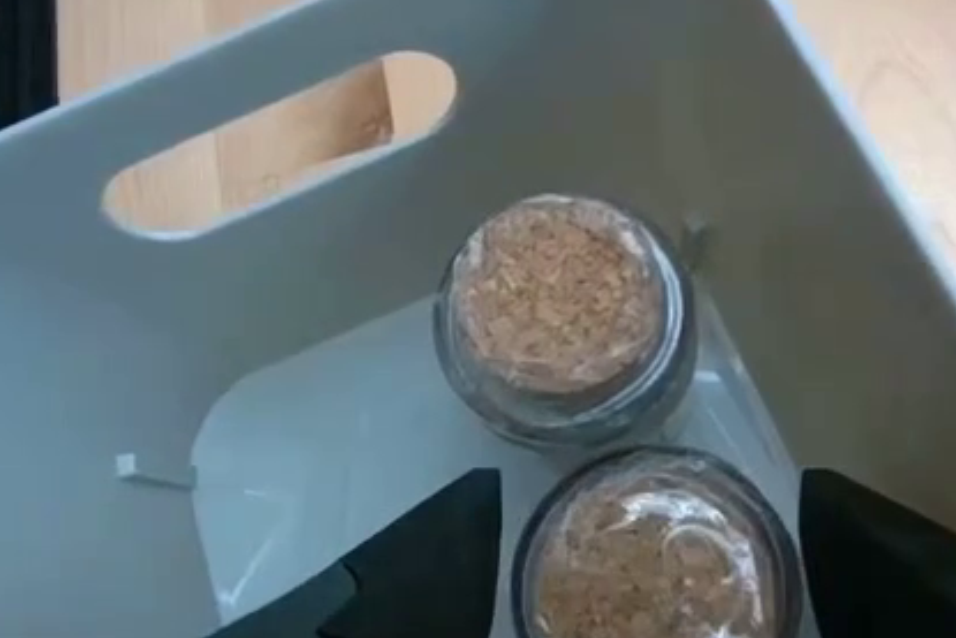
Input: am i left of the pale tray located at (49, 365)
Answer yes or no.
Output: No
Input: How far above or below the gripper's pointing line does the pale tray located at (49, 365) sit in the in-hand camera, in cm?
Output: 0.9 cm up
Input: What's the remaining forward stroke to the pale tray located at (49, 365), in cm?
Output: Approx. 2.9 cm
